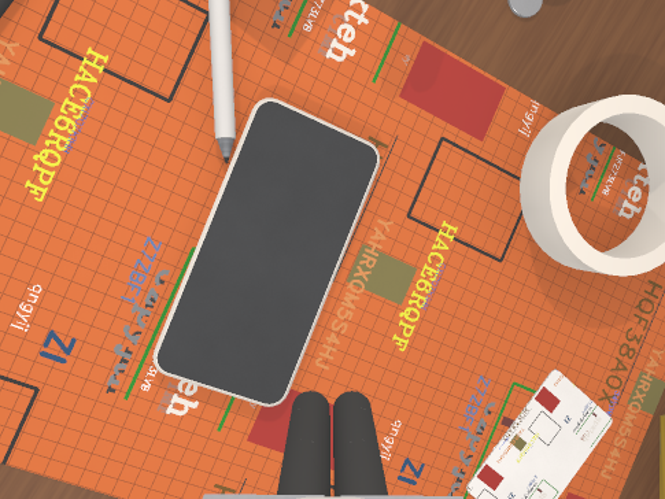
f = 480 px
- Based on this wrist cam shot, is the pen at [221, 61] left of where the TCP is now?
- yes
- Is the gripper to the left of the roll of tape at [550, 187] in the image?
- yes
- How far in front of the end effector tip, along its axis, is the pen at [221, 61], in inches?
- Something like 3.8in.
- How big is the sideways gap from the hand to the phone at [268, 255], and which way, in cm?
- Just about 3.0cm to the left.
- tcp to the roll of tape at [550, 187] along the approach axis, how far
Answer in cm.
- The roll of tape at [550, 187]: 11.8cm.
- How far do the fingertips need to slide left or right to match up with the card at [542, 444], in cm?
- Maybe 12.3cm to the right.
